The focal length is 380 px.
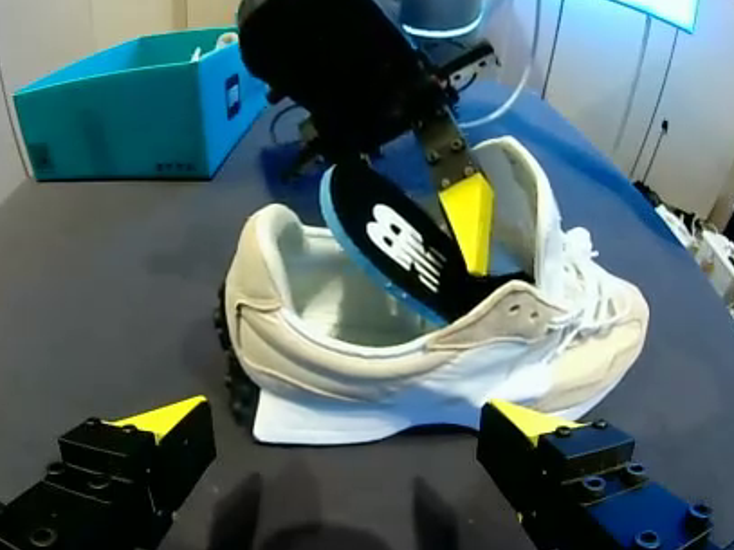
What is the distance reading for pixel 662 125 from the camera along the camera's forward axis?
1.67 m

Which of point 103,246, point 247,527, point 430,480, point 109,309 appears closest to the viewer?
point 247,527

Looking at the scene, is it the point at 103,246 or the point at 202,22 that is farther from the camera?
the point at 202,22

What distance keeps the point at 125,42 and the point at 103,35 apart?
187.6 cm

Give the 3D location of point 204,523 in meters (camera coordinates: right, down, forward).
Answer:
(-0.083, 0.132, 0.155)

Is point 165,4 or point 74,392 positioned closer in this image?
point 74,392

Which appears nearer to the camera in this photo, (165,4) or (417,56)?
(417,56)

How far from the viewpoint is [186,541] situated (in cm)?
14.6

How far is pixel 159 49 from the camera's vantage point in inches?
22.95

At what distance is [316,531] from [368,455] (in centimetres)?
5.4

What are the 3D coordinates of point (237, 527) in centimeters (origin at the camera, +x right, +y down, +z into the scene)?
(-6.5, 13.2, 15.8)

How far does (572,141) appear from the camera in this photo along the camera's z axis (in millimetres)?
635

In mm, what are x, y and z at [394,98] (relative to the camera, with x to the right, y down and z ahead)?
(14, -87, 174)

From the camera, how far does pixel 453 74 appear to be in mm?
166

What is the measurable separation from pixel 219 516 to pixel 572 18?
238.0cm

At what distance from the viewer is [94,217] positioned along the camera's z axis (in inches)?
13.21

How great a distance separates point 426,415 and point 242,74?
477 mm

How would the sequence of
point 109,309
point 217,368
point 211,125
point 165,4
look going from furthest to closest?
point 165,4
point 211,125
point 109,309
point 217,368

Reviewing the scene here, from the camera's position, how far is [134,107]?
0.33 metres

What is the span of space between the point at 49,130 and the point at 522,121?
2.628ft

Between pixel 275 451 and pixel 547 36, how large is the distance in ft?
7.50

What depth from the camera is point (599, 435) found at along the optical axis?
0.210 feet

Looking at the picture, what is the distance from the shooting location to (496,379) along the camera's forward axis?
0.17 meters
